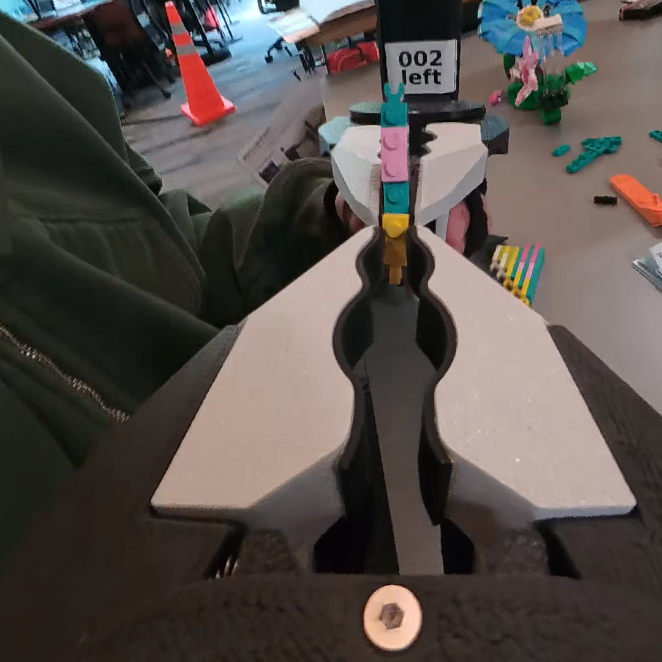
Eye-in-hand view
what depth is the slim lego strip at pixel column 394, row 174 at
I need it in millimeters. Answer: 141 millimeters.
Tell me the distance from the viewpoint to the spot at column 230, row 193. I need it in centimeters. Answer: 233.4 centimeters.
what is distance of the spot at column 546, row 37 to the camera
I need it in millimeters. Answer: 389 millimeters.
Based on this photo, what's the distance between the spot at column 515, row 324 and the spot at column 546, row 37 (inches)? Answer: 16.7 inches.
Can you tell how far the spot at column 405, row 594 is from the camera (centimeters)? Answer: 5.5 centimeters.
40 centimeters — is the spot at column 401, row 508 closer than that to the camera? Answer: Yes.
